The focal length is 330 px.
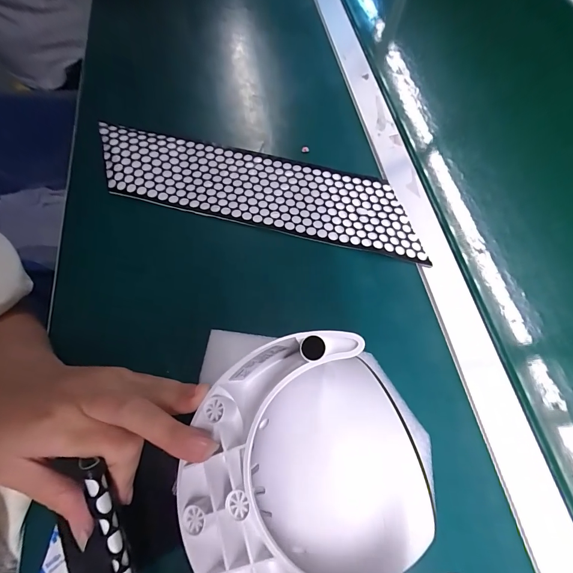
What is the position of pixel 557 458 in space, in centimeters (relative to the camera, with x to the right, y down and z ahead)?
(21.8, 13.8, 26.8)

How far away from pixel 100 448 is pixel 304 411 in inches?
3.91

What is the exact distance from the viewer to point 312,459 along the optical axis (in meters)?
0.163

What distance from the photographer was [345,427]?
6.58 inches

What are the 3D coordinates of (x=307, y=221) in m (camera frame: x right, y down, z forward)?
(0.022, -0.068, 0.351)

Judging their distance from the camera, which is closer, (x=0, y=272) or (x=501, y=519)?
(x=501, y=519)

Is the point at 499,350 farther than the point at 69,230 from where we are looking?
No

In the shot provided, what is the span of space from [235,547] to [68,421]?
3.83 inches

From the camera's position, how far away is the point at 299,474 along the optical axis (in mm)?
160

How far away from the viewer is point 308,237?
34.5 centimetres

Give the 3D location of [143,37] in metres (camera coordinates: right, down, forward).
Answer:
(-0.219, -0.381, 0.512)

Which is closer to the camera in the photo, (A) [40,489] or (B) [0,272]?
(A) [40,489]

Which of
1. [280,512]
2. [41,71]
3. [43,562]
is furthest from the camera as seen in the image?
[41,71]

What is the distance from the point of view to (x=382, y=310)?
31.3cm

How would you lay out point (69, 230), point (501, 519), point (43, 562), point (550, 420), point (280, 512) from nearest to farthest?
point (280, 512)
point (43, 562)
point (501, 519)
point (550, 420)
point (69, 230)

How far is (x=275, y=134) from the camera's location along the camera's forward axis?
0.516m

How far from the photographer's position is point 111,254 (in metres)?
0.367

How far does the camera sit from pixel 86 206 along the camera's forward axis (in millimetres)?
350

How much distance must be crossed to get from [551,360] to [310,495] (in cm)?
27.5

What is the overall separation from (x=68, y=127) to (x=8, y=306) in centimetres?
55.5

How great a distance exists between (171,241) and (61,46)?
0.634m

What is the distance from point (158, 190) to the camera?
0.357 meters

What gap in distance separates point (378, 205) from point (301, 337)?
25.9 cm
